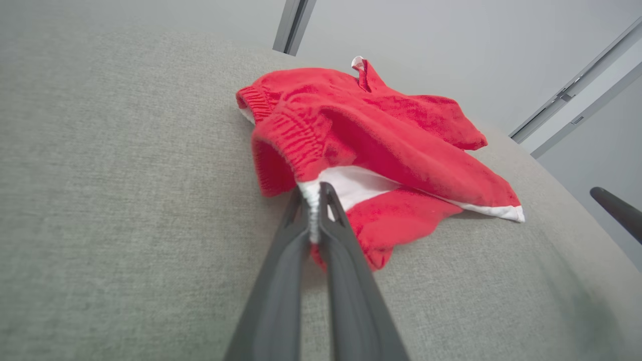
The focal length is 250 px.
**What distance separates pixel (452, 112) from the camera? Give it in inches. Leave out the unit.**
10.1

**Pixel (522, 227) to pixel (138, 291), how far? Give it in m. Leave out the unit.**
0.349

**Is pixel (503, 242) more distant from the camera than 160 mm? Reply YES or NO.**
YES

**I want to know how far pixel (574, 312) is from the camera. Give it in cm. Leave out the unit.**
21.6

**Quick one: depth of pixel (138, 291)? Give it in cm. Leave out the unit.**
10.2

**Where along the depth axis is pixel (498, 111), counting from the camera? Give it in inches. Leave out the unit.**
35.9

